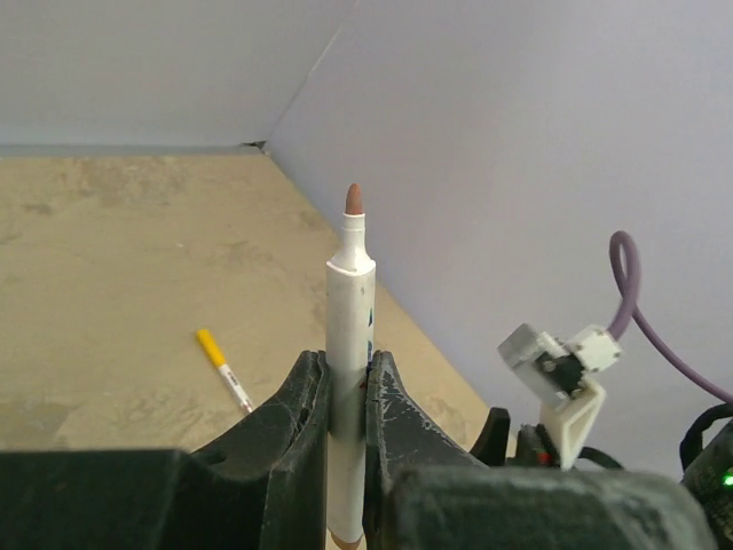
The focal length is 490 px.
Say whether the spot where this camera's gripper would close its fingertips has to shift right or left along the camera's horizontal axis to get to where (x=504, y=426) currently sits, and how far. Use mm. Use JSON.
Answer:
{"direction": "right", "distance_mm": 89}

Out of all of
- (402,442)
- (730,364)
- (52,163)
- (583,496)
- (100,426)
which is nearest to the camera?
(583,496)

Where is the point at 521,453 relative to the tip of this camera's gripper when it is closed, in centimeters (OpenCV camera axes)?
(9.1, 7.4, 12.4)

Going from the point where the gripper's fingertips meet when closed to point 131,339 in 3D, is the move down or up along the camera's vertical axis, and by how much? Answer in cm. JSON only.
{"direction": "down", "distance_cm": 3.2}

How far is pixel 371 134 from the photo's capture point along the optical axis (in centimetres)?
77.9

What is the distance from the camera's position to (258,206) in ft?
2.332

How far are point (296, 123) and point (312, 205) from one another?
15.0 cm

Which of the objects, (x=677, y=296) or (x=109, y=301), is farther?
(x=677, y=296)

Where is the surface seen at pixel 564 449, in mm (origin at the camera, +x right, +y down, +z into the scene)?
(103, 91, 253)

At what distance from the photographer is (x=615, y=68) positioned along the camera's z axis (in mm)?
604

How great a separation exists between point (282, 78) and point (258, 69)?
0.059 meters

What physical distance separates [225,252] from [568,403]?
0.452m

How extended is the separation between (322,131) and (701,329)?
0.622 metres

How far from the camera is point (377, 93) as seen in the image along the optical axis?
76.1cm

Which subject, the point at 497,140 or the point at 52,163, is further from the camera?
the point at 497,140

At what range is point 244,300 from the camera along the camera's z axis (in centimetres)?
56.4

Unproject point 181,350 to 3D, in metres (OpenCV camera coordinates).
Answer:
(-0.174, 0.071, 0.467)

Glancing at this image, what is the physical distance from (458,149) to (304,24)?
0.285 meters

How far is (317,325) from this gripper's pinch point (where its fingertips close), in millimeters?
473

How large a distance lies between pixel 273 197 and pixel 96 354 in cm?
39.3

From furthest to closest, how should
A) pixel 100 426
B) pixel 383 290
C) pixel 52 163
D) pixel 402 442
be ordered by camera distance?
1. pixel 383 290
2. pixel 52 163
3. pixel 100 426
4. pixel 402 442

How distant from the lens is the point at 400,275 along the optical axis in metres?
0.800

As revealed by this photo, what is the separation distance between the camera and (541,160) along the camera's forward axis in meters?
0.667

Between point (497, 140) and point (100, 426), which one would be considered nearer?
point (100, 426)

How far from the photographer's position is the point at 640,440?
68.0 cm

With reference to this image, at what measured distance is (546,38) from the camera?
63.4 centimetres

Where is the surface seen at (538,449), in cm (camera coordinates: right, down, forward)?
(9.4, 9.5, 26.4)
